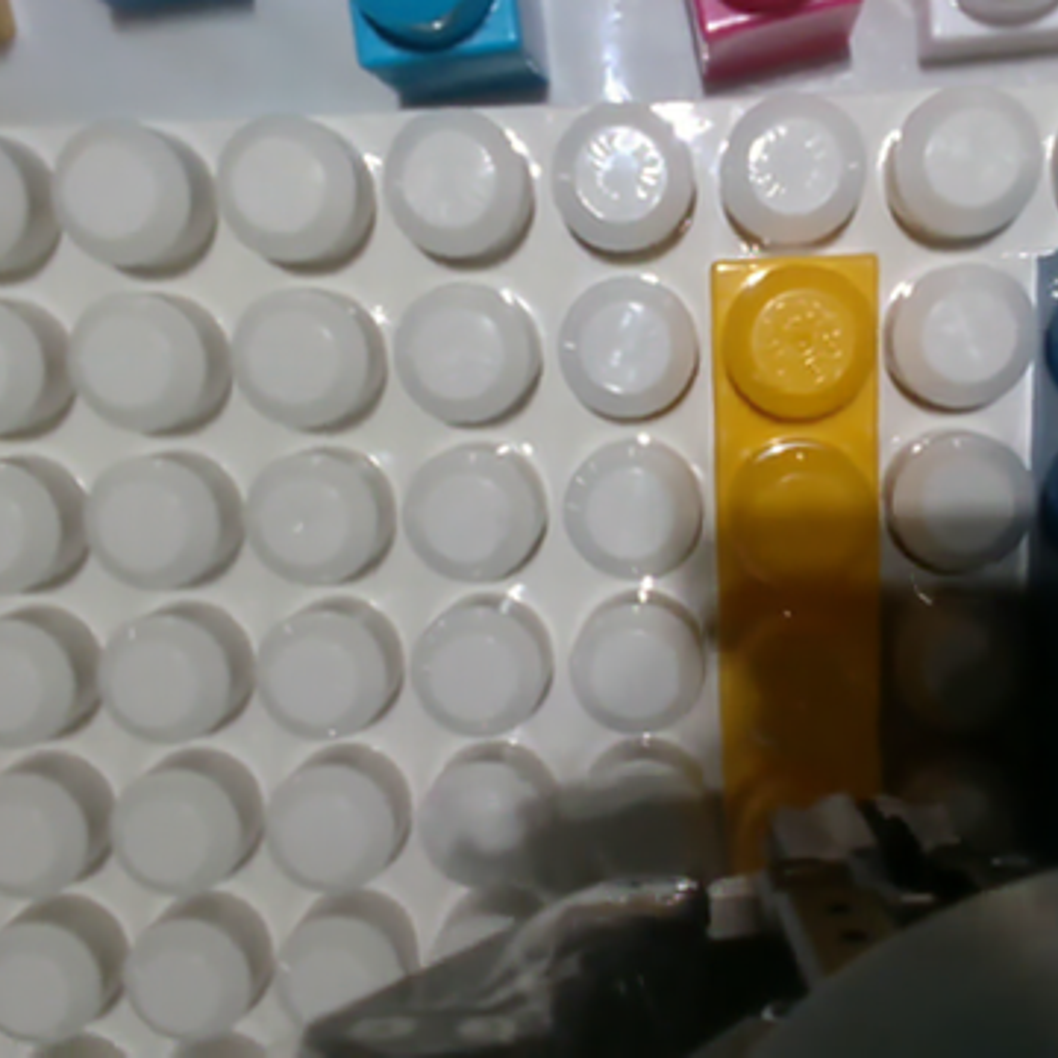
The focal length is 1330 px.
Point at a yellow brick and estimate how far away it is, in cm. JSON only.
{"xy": [794, 307], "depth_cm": 23.4}
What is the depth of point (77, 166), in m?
0.251
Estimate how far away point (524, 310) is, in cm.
26.6
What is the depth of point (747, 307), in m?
0.239
